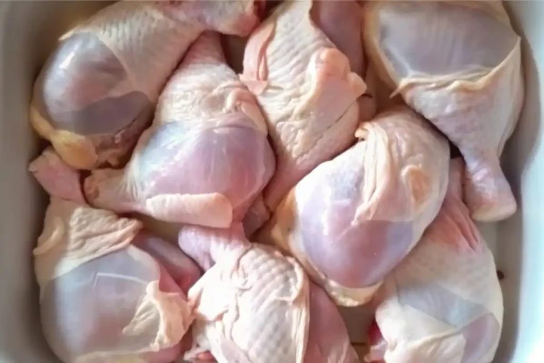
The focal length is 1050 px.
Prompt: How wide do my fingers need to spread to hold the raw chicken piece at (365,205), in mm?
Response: 65 millimeters

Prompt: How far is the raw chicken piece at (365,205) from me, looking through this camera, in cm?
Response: 54.3 centimeters

